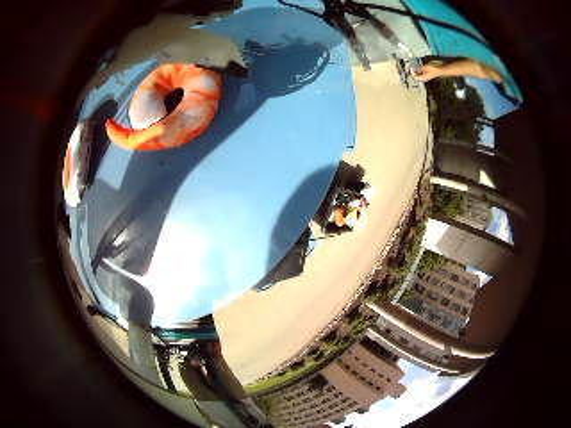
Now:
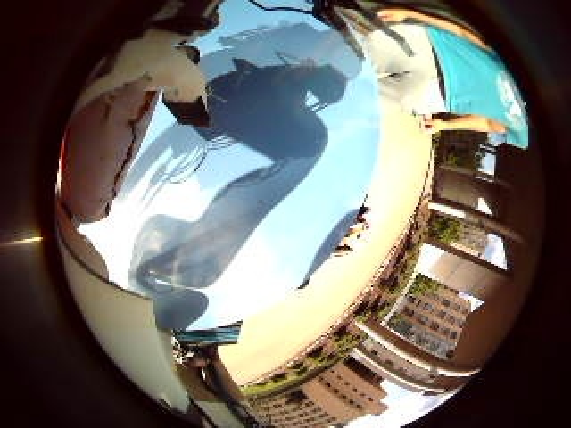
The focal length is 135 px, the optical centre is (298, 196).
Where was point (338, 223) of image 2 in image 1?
[300, 188]
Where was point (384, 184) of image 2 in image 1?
[382, 158]
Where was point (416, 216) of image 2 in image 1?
[419, 191]
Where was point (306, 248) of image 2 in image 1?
[251, 225]
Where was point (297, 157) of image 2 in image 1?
hidden
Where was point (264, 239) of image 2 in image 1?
[179, 211]
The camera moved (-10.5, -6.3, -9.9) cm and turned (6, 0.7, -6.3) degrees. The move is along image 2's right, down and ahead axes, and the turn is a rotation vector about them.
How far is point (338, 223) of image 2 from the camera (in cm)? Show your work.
Match in image 1: (300, 188)
Lens distortion: small
Without the rotation = (300, 188) rotated by (-6, -0.7, 6.3) degrees = (298, 202)
Shift in x = 298 − 338 = -40 px
Pixels from centre = 298 − 298 = 0 px
Depth = (focal length × move right − pixels from centre × move ahead) / shift = (135 × (-10.5) − 0 × (-9.9)) / (-40) = (-1417.5 − 0) / (-40) = -1417.5 / (-40) = 35.4 cm
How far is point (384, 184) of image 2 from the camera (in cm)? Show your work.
Match in image 1: (382, 158)
Lens distortion: too large to triangulate
Estimated depth ≈ 202.6 cm
